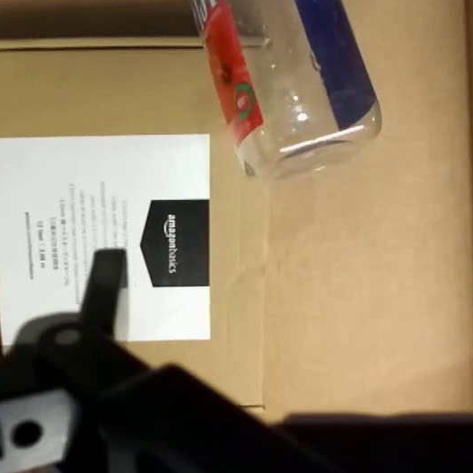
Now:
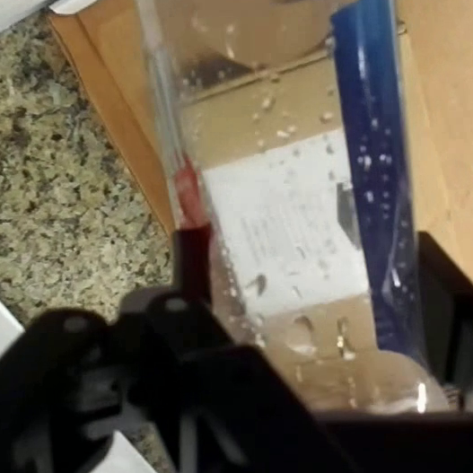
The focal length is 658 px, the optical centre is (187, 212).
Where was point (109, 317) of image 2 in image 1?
out of view
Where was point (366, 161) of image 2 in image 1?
moved
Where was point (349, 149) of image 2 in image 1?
moved
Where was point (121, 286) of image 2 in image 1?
out of view
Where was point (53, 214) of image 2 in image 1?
out of view
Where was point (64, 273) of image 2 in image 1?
out of view
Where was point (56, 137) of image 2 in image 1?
out of view
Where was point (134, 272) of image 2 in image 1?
out of view
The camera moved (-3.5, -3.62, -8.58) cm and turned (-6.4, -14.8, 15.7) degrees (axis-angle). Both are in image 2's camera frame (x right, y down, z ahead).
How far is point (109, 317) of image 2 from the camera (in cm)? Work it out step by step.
Same point in image 1: out of view, so can't triangulate
Depth: about 55.7 cm
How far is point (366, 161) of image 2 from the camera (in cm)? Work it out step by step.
Same point in image 1: it moved, so can't triangulate
Depth: about 14.3 cm
